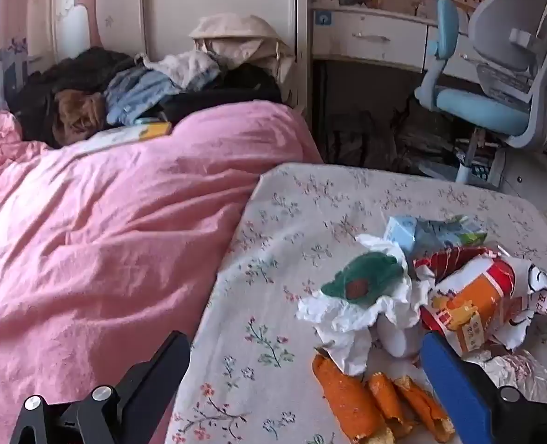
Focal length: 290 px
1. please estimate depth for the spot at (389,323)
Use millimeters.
185
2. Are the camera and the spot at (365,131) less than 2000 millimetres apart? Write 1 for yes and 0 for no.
1
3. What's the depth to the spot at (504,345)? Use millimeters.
173
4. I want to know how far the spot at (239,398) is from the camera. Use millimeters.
179
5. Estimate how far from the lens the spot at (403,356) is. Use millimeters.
185
